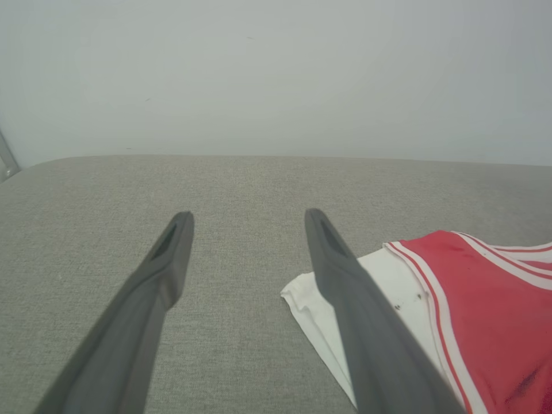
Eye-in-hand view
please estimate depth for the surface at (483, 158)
687 millimeters
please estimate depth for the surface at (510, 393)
181 millimeters
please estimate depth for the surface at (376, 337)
62 millimeters
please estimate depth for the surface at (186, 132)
600 millimeters
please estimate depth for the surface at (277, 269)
265 millimeters
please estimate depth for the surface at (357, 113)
599 millimeters
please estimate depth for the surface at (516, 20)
512 millimeters
